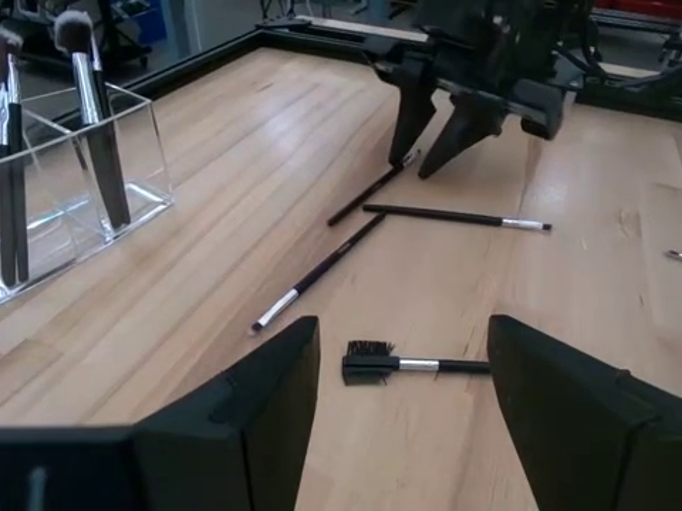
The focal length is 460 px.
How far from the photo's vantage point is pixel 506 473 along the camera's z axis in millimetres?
200

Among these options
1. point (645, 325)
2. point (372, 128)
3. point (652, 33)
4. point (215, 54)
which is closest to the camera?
point (645, 325)

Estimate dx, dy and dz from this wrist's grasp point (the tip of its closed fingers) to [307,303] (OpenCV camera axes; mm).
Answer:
(-36, 8, 170)

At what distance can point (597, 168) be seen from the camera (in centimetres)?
41.2

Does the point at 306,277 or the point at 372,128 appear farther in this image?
the point at 372,128

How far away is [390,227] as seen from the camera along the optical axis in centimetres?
33.8

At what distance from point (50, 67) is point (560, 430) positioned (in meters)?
3.227

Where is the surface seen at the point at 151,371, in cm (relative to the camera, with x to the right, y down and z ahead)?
(-9.7, 6.0, 24.1)

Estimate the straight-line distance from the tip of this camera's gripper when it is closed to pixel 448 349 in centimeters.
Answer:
15.4

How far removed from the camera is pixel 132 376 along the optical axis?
0.238 metres

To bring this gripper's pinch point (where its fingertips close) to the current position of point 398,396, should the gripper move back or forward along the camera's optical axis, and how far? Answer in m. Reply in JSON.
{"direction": "forward", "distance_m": 0.122}

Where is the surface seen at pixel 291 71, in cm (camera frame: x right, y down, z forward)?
(-6.0, -22.9, 57.9)

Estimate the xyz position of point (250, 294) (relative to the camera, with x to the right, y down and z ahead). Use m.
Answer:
(-0.055, 0.024, 0.284)

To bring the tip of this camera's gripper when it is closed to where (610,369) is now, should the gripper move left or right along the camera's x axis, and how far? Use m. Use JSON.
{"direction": "right", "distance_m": 0.029}

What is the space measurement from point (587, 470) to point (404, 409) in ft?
0.541

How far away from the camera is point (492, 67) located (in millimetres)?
342

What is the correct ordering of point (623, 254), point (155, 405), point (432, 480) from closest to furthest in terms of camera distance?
1. point (432, 480)
2. point (155, 405)
3. point (623, 254)

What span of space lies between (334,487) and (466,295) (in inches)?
5.58

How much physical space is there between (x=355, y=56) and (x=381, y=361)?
0.488 m

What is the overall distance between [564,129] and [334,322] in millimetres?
362

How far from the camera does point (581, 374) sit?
7.2 cm

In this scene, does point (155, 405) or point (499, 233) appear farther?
point (499, 233)

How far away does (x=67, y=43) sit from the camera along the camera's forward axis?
1.006ft

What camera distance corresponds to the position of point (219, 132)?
1.469ft

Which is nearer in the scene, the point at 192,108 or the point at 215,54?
the point at 192,108

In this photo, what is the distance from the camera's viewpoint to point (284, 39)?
637mm

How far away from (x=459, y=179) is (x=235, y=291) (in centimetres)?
21.6
